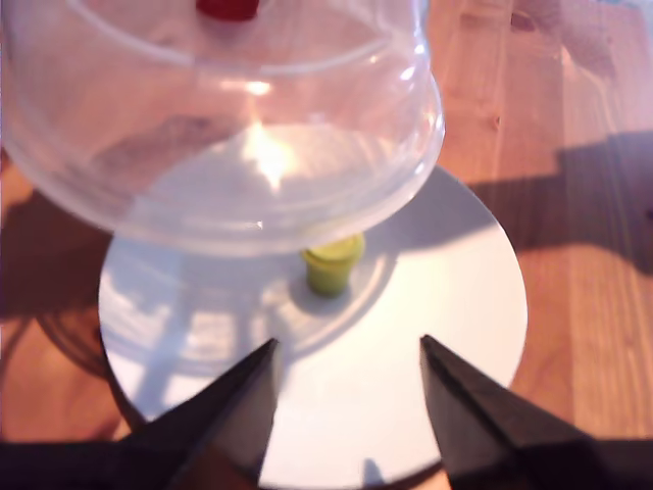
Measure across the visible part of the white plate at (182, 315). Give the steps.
Real size: about 18.2 cm
Opposite edges: (123, 387), (525, 301)
Apparent size = sqrt((525 - 123)^2 + (387 - 301)^2) = 411 px
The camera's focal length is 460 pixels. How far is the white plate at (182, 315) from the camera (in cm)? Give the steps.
Distance from the camera = focal length * real size / apparent size = 460 * 18.2 / 411 = 20.4 cm
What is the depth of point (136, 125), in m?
0.14
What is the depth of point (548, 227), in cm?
28.3
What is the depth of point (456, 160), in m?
0.31
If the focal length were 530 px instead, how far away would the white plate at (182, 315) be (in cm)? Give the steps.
Distance from the camera = focal length * real size / apparent size = 530 * 18.2 / 411 = 23.5 cm
